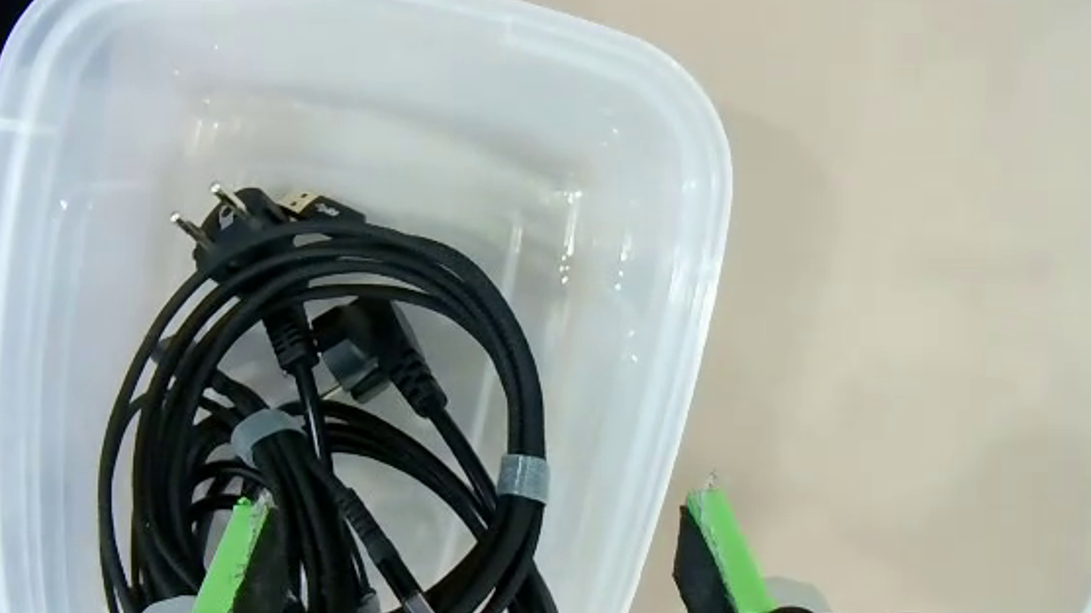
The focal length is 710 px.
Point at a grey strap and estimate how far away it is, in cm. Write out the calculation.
Pixel: (525, 472)
Opposite edges: (501, 474), (547, 480)
Size in the image = √((547 − 501)² + (480 − 474)²) = 46 px
Physical size ≈ 1.3 cm
Depth = focal length × physical size ÷ size in the image = 710 × 1.3 ÷ 46 = 20.1 cm
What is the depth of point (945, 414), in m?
0.289
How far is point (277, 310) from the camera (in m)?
0.221
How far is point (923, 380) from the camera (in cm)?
28.7
